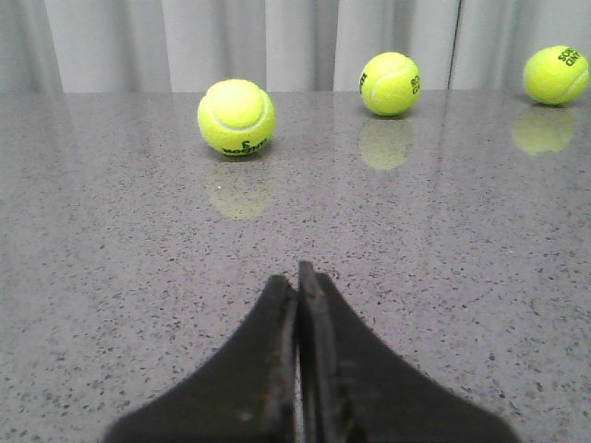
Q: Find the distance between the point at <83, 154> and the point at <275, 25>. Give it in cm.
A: 30.4 cm
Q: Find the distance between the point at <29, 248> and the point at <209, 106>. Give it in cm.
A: 17.0 cm
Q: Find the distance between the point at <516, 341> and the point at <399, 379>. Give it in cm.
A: 15.4 cm
